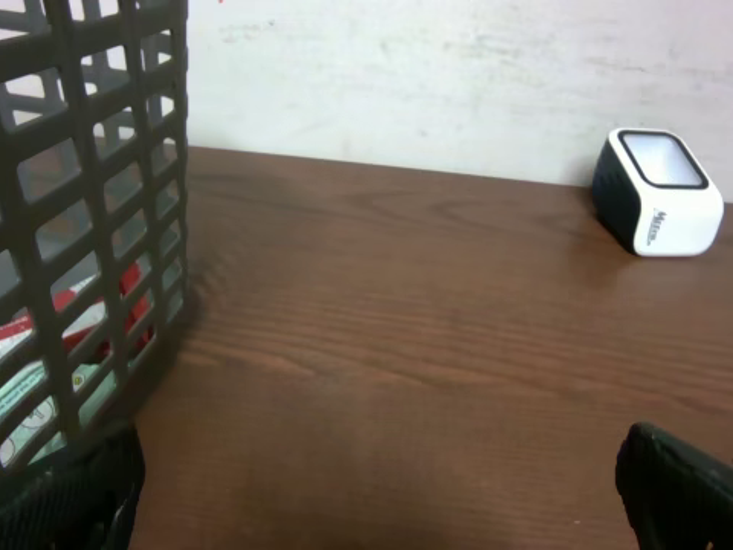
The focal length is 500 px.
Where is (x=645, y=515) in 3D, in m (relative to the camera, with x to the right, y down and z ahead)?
(0.048, 0.042, 0.084)

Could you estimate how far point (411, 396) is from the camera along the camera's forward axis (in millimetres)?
307

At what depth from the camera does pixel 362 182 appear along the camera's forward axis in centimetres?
55.5

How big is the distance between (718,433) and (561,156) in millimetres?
358

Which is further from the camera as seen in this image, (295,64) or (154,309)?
(295,64)

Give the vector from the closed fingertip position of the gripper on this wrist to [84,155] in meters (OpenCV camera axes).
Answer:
(-0.100, -0.076, 0.080)

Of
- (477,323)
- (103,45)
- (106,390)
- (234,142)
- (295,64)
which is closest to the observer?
(103,45)

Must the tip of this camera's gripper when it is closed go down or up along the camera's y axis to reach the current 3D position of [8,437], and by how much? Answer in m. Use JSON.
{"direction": "down", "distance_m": 0.025}

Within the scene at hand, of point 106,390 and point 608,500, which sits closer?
point 106,390

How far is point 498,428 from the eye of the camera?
29.2 centimetres

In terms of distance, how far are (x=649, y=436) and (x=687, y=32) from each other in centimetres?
55.3

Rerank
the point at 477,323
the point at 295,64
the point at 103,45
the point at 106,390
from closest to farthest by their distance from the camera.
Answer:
the point at 103,45 < the point at 106,390 < the point at 477,323 < the point at 295,64

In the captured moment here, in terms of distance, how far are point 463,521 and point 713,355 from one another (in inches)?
9.57

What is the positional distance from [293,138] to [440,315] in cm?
32.7

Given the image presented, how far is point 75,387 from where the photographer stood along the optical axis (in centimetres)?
21.6

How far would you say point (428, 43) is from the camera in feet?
1.704

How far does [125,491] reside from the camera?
9.5 centimetres

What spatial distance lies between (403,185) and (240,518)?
397 millimetres

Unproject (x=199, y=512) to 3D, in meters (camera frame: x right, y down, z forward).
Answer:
(-0.081, 0.115, 0.239)

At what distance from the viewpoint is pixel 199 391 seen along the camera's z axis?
0.299 meters

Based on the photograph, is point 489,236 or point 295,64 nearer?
point 489,236

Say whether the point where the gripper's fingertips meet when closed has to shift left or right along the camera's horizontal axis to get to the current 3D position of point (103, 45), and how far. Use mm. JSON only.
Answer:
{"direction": "left", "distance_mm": 91}

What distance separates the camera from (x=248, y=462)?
263 millimetres

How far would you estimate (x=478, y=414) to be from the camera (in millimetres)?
299

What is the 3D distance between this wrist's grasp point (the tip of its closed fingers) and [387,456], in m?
0.189

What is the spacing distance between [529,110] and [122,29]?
18.09 inches

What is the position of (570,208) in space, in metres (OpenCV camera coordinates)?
(0.223, -0.073, 0.538)
